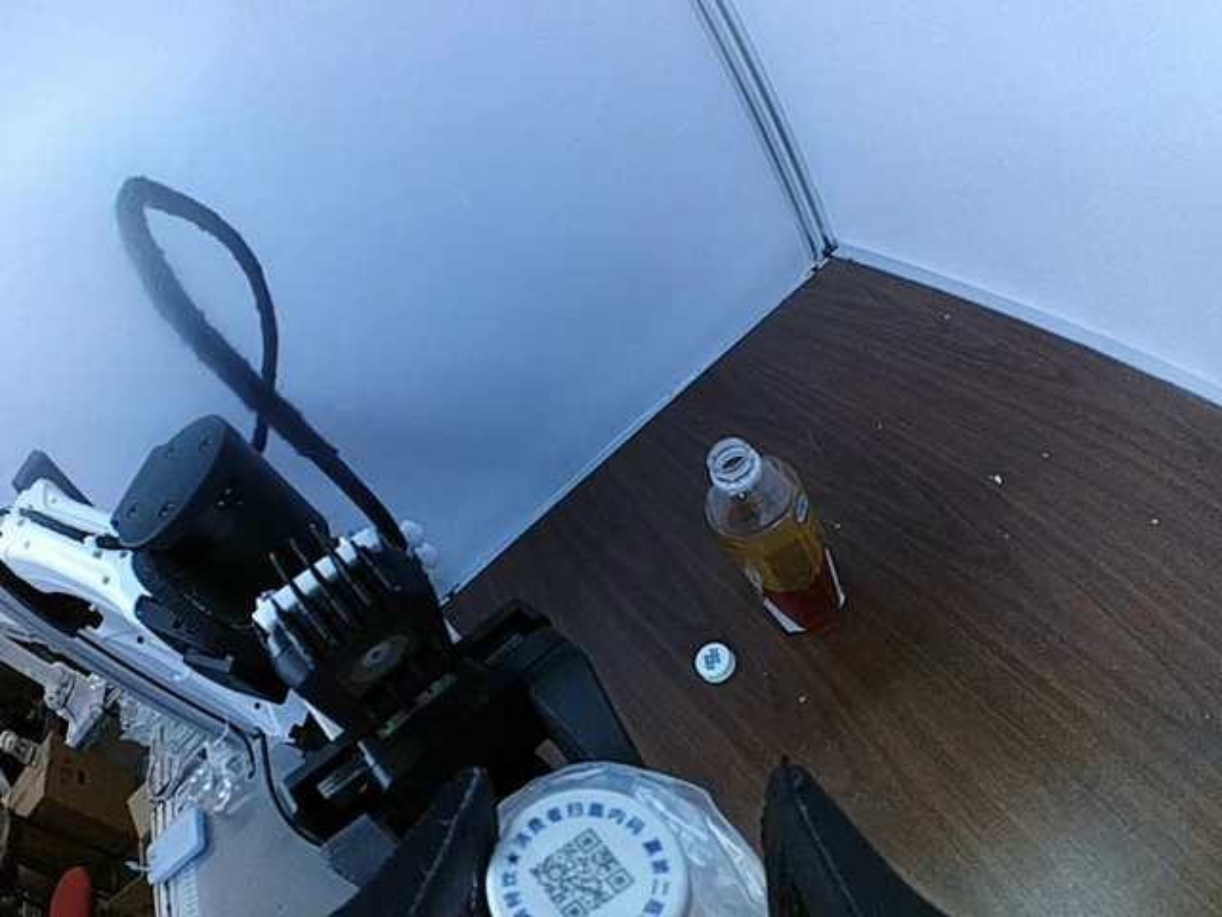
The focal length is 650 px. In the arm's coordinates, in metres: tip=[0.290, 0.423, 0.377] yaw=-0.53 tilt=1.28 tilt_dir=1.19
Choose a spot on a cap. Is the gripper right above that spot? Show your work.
Cap: pixel (585, 864)
Spot straight below the gripper: (630, 801)
Error right in the image ≈ -0.002 m
Error up in the image ≈ -0.013 m
Image right, in the arm's axes = (cos(yaw), sin(yaw)) = (cos(-0.53), sin(-0.53)) = (0.863, -0.506)
Image up, in the arm's axes = (-sin(yaw), cos(yaw)) = (0.506, 0.863)
Move = error right * image right + error up * image up = -0.002 * (0.863, -0.506) + (-0.013) * (0.506, 0.863) = (-0.008, -0.010) m
Goal = tip + move = (0.290, 0.423) + (-0.008, -0.010) = (0.282, 0.413) m
Length of the move = sqrt((-0.008)^2 + (-0.010)^2) = 0.013 m
Lined up (within 0.02 m)? 0.013 < 0.02, so yes
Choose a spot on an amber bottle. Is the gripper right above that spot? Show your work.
Amber bottle: pixel (772, 545)
Spot straight below the gripper: (630, 801)
Error right in the image ≈ -0.015 m, after correcting for the viewing angle (in raw pixels, the point is right of the landing spot)
Error up in the image ≈ 0.221 m
Image right, in the arm's axes = (cos(yaw), sin(yaw)) = (cos(-0.53), sin(-0.53)) = (0.863, -0.506)
Image up, in the arm's axes = (-sin(yaw), cos(yaw)) = (0.506, 0.863)
Move = error right * image right + error up * image up = -0.015 * (0.863, -0.506) + 0.221 * (0.506, 0.863) = (0.099, 0.198) m
Goal = tip + move = (0.290, 0.423) + (0.099, 0.198) = (0.389, 0.621) m
Length of the move = sqrt(0.099^2 + 0.198^2) = 0.221 m
Lined up (within 0.02 m)? 0.221 >= 0.02, so no
